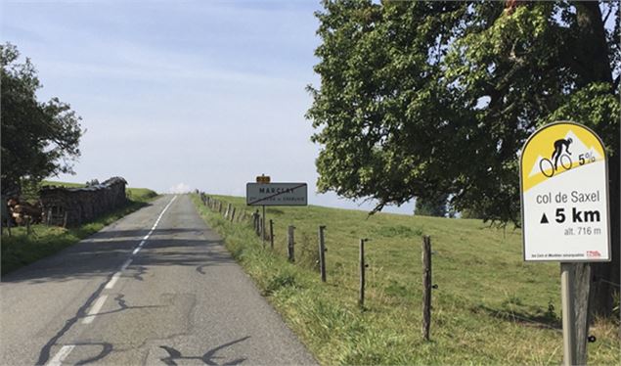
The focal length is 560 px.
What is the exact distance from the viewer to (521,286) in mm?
21797

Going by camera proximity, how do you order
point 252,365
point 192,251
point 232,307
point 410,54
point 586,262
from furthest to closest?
1. point 192,251
2. point 410,54
3. point 232,307
4. point 252,365
5. point 586,262

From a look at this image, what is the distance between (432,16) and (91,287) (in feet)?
32.8

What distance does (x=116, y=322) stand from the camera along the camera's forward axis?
29.2 ft

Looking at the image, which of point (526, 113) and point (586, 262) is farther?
point (526, 113)

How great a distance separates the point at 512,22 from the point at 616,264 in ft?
20.0

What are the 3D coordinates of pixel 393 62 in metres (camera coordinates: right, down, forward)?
(1.79, -2.60, 12.07)

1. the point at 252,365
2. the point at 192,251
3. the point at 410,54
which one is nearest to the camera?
the point at 252,365

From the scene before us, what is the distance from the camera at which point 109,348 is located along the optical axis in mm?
7312

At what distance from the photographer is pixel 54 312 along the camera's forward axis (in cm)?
970

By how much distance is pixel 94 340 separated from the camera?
25.5 feet

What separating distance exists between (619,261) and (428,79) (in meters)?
5.71

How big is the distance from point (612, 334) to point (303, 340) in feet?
21.6

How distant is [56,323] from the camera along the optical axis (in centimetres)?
881

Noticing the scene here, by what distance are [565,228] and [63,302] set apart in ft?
30.7

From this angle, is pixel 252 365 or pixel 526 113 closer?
pixel 252 365

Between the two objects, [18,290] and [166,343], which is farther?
[18,290]

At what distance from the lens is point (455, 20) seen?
13164 millimetres

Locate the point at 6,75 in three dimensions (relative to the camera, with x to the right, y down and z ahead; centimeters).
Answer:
(-1238, -436, 2284)

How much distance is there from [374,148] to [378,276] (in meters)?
6.51

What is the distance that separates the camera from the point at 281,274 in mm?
12336

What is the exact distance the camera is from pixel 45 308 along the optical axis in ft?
33.0

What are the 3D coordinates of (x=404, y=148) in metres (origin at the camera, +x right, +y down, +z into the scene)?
(2.12, -0.79, 12.70)
